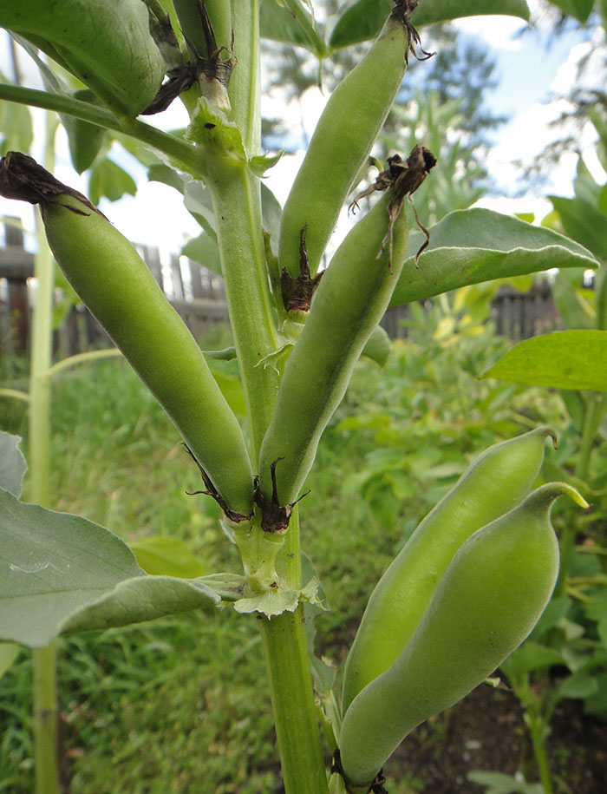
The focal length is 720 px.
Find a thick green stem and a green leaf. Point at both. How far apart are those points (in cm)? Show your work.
Thick green stem: at (245, 288), depth ≈ 18.0 cm
Green leaf: at (482, 253), depth ≈ 17.8 cm
Gap across the image ≈ 6.0 cm
Depth gap = 18.0 - 17.8 = 0.2 cm
Total distance = sqrt(gap across the image^2 + depth gap^2) = sqrt(6.0^2 + 0.2^2) = 6.0 cm
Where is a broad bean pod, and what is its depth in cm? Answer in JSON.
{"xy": [150, 341], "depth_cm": 16.2}
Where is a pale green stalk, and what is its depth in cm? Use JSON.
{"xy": [260, 401], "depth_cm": 18.3}
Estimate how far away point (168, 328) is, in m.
0.16
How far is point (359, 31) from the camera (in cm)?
22.2
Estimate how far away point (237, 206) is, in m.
0.18
